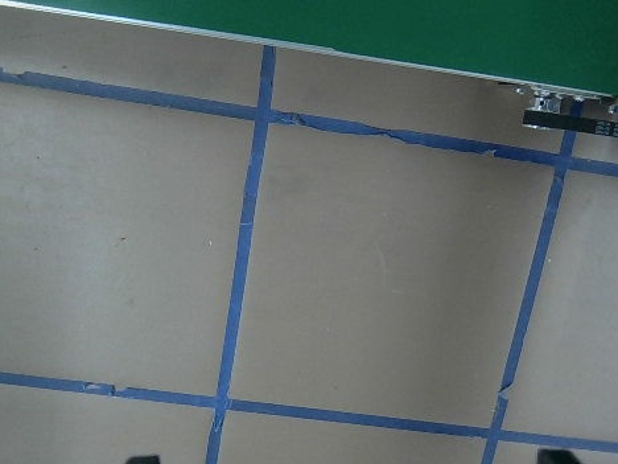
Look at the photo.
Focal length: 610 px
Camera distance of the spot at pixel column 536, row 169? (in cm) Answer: approx. 48.0 cm
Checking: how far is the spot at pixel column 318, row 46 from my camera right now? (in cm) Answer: approx. 37.8 cm
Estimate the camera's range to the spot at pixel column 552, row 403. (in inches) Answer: approx. 20.7 in
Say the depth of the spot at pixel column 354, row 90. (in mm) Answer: approx. 458 mm
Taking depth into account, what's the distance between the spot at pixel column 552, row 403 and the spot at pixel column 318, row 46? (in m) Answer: approx. 0.364 m
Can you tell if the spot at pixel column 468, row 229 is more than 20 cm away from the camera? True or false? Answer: true
